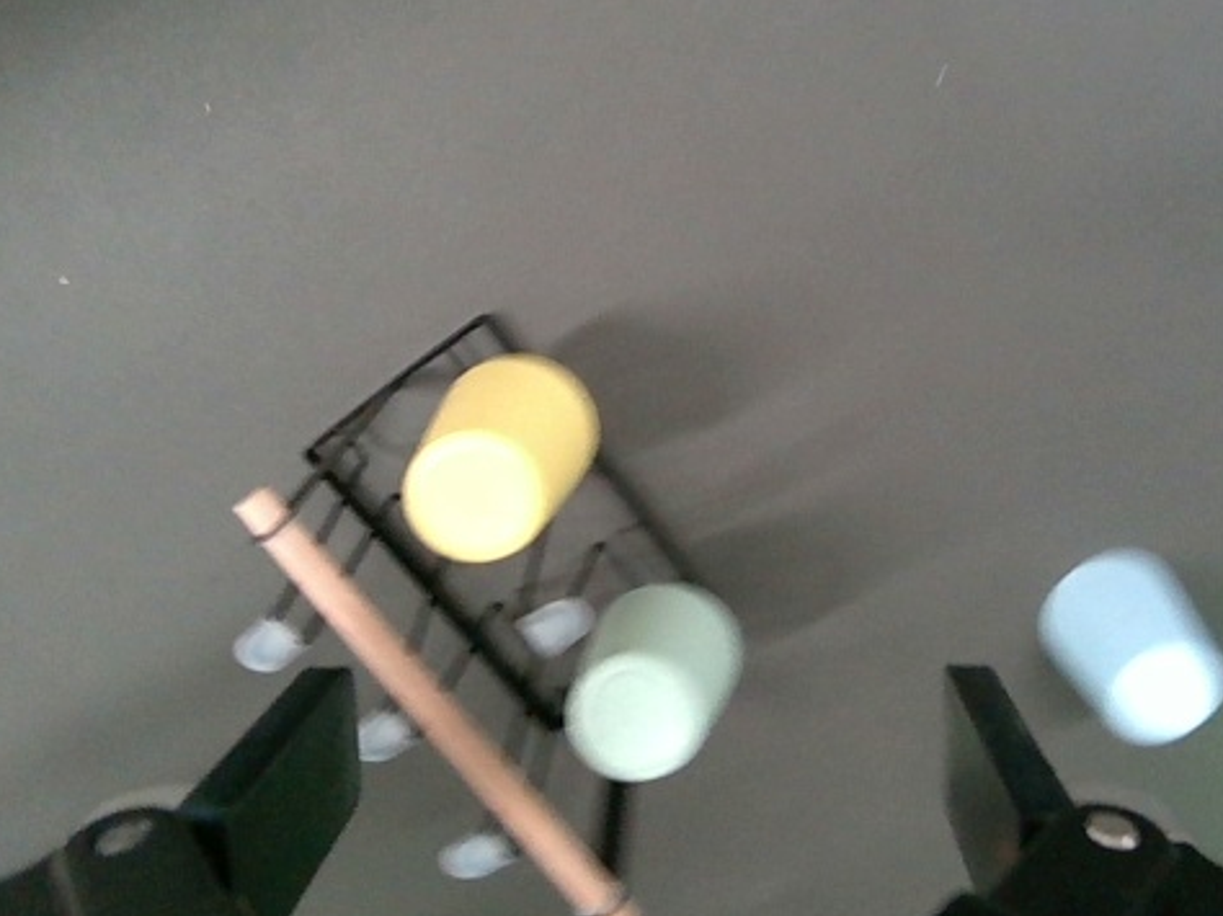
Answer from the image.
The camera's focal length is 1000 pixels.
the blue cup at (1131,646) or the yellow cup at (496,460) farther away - the blue cup
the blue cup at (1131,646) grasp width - 8 centimetres
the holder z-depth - 58 centimetres
